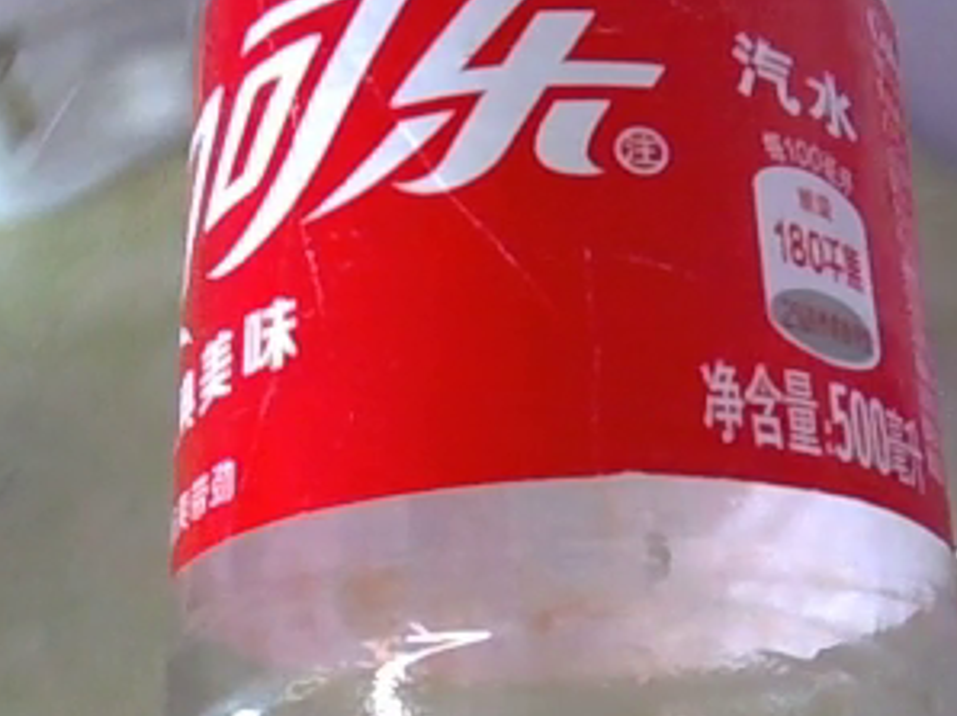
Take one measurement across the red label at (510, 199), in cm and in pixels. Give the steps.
Actual span: about 5.3 cm
Edges: (191, 214), (906, 181)
Span in the image = sqrt((906 - 191)^2 + (214 - 181)^2) = 716 px
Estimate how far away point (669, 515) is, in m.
0.074
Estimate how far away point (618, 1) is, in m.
0.081
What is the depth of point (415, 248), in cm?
7.7
